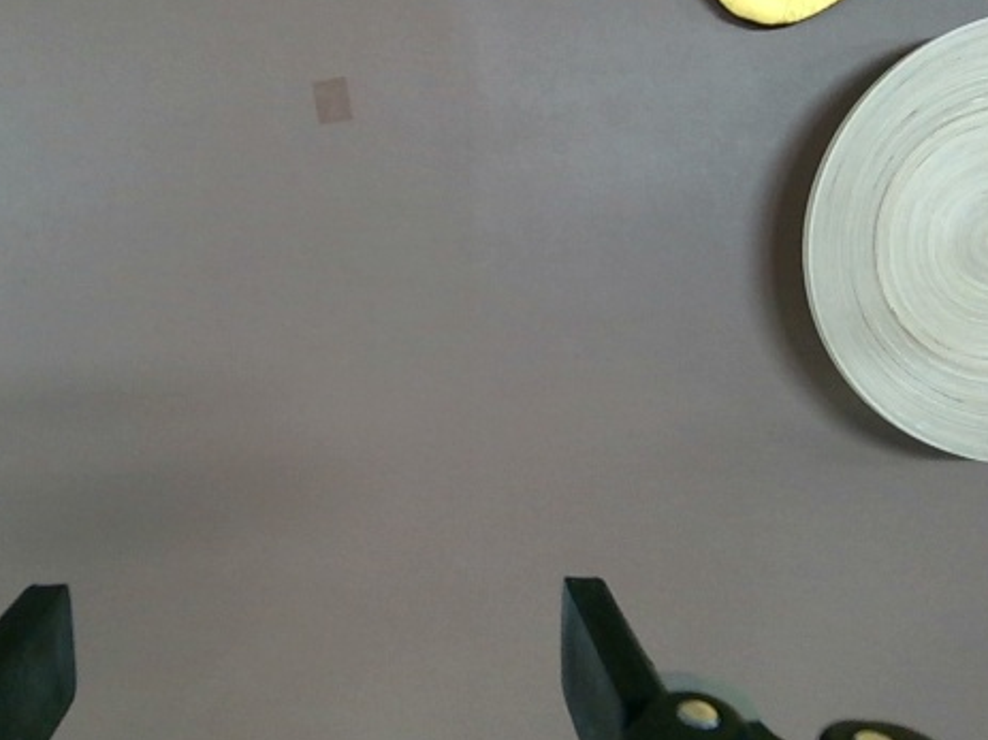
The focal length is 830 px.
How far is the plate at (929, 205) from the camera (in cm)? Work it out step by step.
Real size: about 26.1 cm
Edge pixels: (927, 45), (927, 442)
Apparent size = 442 - 45 = 397 px
Distance from the camera = focal length * real size / apparent size = 830 * 26.1 / 397 = 54.6 cm
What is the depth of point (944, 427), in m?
0.550
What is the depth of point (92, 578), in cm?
59.4
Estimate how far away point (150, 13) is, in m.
0.568
